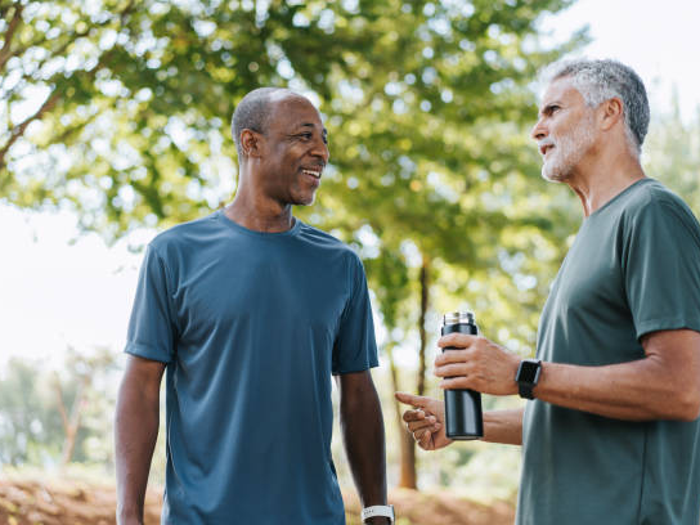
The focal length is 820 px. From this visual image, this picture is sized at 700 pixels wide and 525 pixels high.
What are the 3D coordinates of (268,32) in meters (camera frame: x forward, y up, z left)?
(7.90, 2.20, 0.78)

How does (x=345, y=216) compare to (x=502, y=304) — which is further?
(x=502, y=304)

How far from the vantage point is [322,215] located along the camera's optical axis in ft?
34.6

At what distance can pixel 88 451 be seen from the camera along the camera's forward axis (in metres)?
51.9

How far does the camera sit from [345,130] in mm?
10198

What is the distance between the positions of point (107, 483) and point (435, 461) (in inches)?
1330

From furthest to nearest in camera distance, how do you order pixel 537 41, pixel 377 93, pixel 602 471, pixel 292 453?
pixel 537 41, pixel 377 93, pixel 292 453, pixel 602 471

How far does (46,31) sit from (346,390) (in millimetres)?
6626

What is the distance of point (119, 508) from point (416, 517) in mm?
7182

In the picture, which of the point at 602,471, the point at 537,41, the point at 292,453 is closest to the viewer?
the point at 602,471

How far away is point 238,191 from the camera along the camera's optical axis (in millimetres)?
3273

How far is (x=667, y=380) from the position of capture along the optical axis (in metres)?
2.07

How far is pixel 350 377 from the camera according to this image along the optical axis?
10.8 feet

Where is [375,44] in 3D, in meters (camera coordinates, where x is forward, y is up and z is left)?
(8.83, 2.34, -0.27)

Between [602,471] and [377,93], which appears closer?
[602,471]

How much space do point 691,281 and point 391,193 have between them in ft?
25.1

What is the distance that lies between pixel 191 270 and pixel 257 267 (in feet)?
0.79

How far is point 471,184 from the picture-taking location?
1308 cm

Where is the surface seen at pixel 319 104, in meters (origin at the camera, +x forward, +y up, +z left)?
(10.13, 1.94, 0.37)

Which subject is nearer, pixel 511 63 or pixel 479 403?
pixel 479 403

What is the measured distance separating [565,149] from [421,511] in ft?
25.7

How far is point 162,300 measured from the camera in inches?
116

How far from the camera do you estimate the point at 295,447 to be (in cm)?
287
